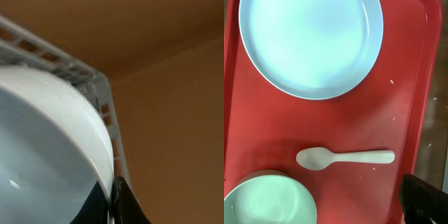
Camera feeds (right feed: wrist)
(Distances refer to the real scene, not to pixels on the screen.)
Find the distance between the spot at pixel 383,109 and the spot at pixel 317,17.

Straight line: 6.4 inches.

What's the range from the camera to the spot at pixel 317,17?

10.3 inches or so.

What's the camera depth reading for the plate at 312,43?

Estimated at 10.3 inches.

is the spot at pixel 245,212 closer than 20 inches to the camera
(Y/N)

Y

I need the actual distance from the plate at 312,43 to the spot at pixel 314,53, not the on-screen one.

I'd say 0.5 inches.

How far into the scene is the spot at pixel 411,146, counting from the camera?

Looks like 13.4 inches.

